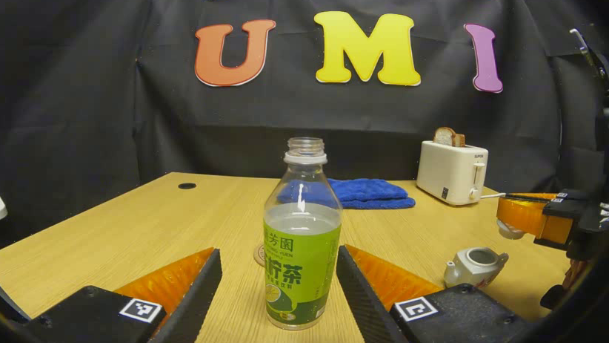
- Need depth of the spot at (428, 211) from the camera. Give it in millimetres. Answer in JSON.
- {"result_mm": 480}
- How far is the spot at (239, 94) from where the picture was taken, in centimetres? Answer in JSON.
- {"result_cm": 68.9}
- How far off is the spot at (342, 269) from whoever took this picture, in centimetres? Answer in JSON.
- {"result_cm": 14.2}
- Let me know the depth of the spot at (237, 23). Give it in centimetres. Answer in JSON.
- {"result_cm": 65.1}
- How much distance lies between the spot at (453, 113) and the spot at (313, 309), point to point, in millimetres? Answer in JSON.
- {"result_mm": 793}
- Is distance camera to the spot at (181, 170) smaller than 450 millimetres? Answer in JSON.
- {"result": false}
